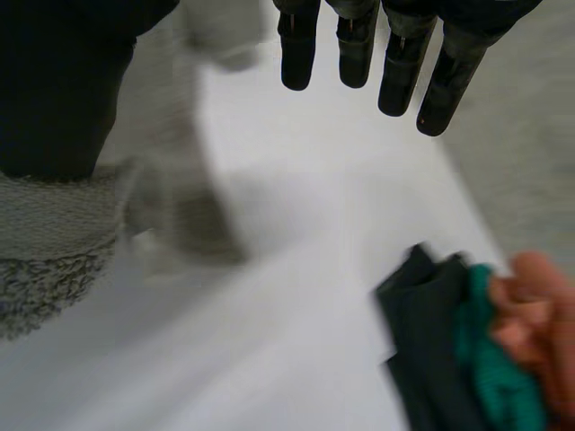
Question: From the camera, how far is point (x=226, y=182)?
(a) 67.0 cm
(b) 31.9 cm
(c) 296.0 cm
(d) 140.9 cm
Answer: b

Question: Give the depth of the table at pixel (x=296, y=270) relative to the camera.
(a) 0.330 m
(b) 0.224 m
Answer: a

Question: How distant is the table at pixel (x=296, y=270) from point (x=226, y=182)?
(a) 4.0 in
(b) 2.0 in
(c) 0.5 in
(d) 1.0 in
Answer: a

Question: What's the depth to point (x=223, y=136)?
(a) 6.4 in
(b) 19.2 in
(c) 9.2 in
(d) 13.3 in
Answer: d

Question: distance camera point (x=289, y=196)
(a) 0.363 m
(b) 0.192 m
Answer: a

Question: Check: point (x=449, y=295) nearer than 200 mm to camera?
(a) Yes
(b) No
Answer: b

